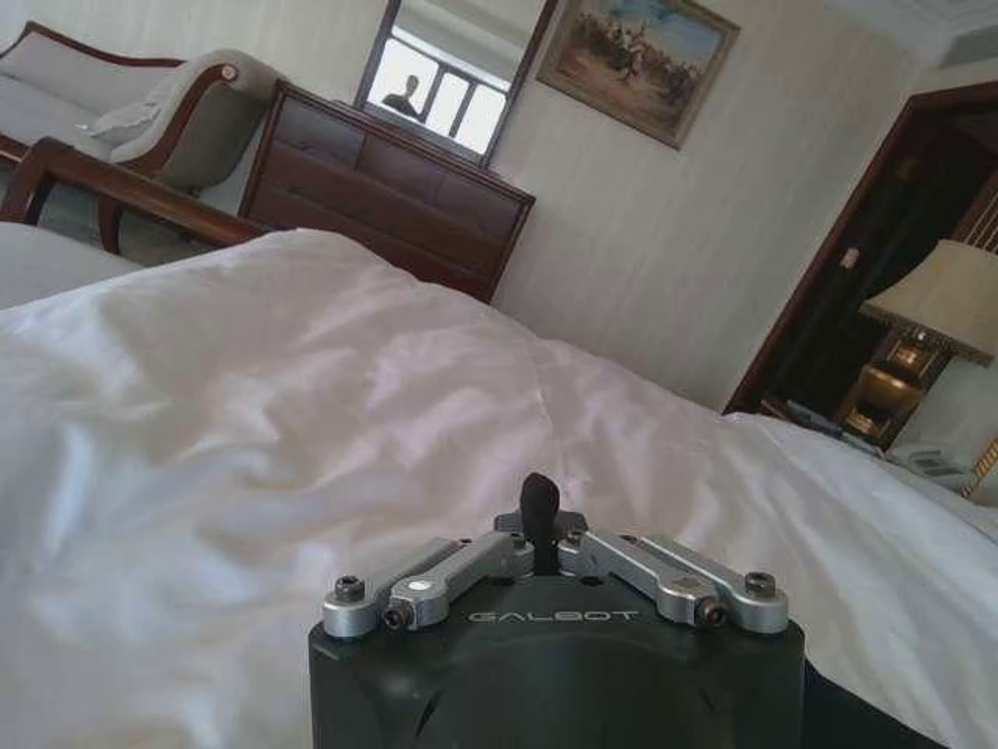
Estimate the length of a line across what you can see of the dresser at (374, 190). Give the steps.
Actual size: about 112.8 cm
Opposite edges: (259, 148), (515, 243)
Size in pixels = sqrt((515 - 259)^2 + (243 - 148)^2) = 273 px
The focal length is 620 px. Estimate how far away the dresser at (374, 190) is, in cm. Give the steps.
Depth = focal length * actual size / size in pixels = 620 * 112.8 / 273 = 256.2 cm
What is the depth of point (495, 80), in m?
2.892
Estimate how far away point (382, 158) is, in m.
2.554
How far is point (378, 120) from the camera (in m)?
2.634
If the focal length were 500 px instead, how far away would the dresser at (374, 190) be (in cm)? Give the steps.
Depth = focal length * actual size / size in pixels = 500 * 112.8 / 273 = 206.6 cm
